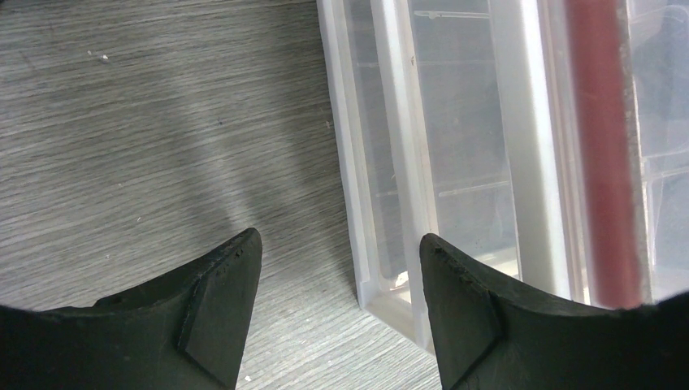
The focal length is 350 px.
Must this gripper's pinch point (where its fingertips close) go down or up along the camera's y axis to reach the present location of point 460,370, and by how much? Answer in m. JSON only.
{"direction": "down", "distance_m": 0.030}

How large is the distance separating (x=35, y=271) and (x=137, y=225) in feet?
0.154

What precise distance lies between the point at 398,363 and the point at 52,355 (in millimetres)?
220

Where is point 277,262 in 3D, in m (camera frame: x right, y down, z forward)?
(-0.039, 0.038, 0.205)

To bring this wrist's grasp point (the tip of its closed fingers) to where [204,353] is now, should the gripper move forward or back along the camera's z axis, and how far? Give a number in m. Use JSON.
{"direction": "back", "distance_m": 0.060}

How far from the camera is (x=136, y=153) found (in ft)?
0.585

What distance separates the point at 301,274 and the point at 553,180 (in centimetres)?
14.1

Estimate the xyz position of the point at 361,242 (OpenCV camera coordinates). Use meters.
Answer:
(0.010, 0.028, 0.217)

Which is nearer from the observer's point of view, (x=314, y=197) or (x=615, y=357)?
(x=615, y=357)

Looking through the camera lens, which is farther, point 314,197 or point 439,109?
point 439,109

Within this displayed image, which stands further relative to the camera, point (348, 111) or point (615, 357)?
point (348, 111)

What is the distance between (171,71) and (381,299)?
0.581 feet

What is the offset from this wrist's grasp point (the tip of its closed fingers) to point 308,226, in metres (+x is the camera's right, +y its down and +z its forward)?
(-0.019, 0.000, 0.062)

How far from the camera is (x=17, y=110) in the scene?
161 mm

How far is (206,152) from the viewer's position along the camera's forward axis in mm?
191

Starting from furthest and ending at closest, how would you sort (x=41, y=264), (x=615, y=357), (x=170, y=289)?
(x=41, y=264), (x=170, y=289), (x=615, y=357)

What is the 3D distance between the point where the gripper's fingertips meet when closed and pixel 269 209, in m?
0.068

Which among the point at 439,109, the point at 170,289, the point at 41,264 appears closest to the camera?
the point at 170,289

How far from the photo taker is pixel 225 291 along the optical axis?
0.344 ft

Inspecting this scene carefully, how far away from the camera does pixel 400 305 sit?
8.18 inches

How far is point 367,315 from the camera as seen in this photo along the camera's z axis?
22.6 centimetres

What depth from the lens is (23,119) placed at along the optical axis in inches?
6.36

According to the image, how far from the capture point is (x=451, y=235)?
0.242 m

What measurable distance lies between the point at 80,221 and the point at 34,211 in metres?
0.018

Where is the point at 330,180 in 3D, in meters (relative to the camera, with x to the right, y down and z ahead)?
(-0.009, -0.010, 0.217)

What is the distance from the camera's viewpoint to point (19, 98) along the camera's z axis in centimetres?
16.1

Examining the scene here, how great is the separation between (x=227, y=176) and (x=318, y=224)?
0.195 ft
